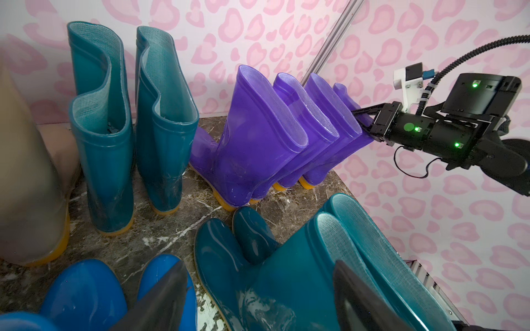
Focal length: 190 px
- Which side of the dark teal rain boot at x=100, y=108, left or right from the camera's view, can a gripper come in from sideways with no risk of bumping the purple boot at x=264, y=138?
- left
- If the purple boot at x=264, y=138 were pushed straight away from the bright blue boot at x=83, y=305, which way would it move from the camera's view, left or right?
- right
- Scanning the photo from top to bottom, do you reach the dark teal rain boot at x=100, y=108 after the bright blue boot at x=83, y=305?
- no
